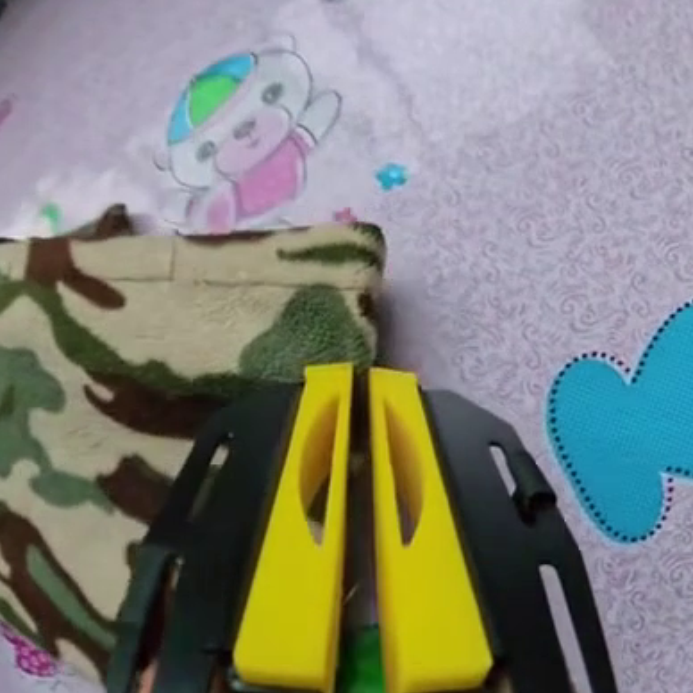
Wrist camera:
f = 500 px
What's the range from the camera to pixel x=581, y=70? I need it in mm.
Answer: 187 millimeters.
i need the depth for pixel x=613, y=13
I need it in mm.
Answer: 183 millimeters.
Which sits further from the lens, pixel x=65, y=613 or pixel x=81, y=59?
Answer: Pixel x=81, y=59.
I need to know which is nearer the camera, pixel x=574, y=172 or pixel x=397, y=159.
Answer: Pixel x=574, y=172.
